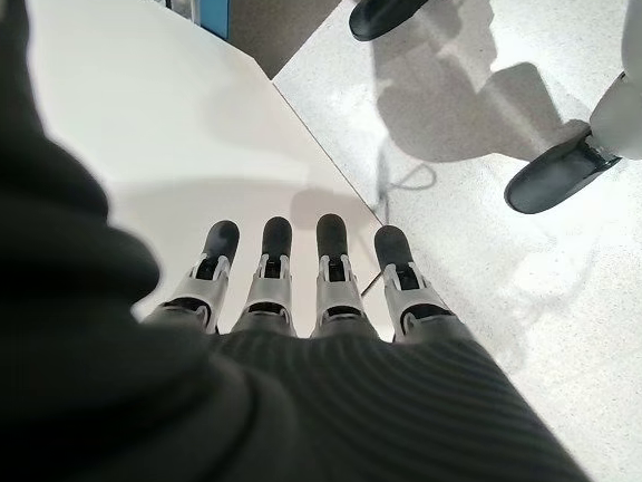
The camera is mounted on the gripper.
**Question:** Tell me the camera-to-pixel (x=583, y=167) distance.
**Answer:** 41.1 centimetres

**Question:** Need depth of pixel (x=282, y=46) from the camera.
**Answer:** 56.1 centimetres

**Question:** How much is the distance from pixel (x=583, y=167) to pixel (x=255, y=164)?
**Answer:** 37.7 centimetres

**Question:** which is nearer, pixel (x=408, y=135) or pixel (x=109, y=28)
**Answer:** pixel (x=109, y=28)

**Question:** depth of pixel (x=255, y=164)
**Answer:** 30.7 centimetres

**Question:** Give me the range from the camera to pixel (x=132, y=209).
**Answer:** 16.9 centimetres

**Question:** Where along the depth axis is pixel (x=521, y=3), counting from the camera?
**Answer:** 45.5 centimetres

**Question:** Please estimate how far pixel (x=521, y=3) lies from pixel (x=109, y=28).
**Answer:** 49.9 centimetres

